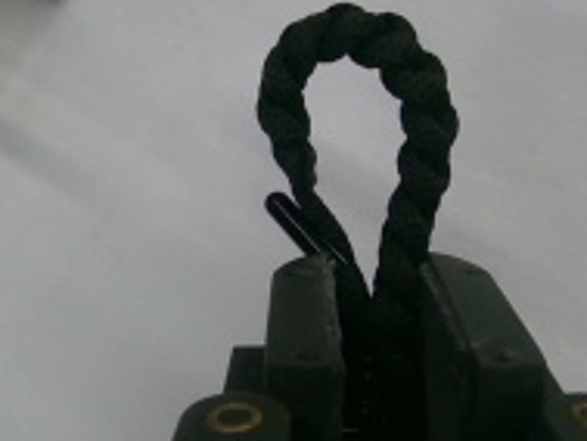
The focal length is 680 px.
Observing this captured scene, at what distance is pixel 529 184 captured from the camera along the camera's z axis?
164 mm

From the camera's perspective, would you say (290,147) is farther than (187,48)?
No

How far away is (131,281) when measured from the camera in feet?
0.592

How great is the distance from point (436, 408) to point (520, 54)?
11.1 centimetres

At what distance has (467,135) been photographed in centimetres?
16.8

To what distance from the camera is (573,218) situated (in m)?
0.161

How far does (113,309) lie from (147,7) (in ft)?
0.266

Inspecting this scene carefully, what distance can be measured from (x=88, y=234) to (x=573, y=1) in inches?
5.40

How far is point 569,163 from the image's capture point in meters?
0.163

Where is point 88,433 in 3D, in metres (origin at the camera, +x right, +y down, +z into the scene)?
(-0.055, 0.057, 0.179)

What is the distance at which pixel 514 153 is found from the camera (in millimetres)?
165

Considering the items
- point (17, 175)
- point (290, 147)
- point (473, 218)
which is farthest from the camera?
point (17, 175)

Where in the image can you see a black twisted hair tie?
(380,184)

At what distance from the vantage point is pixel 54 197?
18.7 centimetres

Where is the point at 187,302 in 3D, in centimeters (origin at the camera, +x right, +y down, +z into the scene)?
(-2.7, 2.2, 17.7)

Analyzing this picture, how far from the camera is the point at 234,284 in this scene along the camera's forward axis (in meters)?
0.175

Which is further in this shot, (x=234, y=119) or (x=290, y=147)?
(x=234, y=119)

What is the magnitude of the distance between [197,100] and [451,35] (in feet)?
0.221
